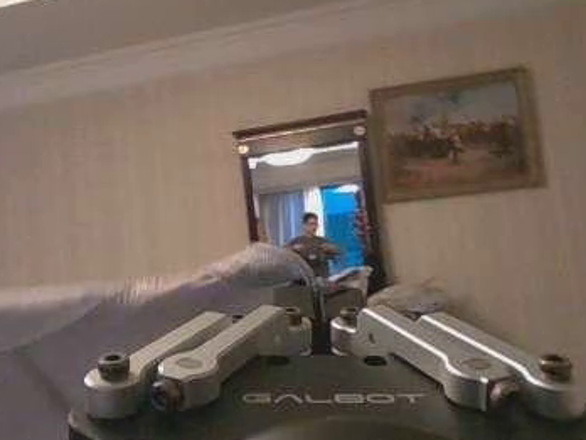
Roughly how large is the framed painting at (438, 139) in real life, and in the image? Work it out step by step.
Actual size ≈ 86.5 cm
Opposite edges: (369, 149), (536, 125)
Apparent size = sqrt((536 - 369)^2 + (149 - 125)^2) = 169 px
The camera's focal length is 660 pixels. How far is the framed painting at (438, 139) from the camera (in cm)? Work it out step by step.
Distance = focal length * actual size / apparent size = 660 * 86.5 / 169 = 337.8 cm
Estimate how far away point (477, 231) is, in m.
3.41
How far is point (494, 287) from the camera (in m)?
3.35
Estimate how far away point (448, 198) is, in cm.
346.3
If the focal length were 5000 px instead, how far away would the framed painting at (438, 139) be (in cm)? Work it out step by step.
Distance = focal length * actual size / apparent size = 5000 * 86.5 / 169 = 2559.2 cm
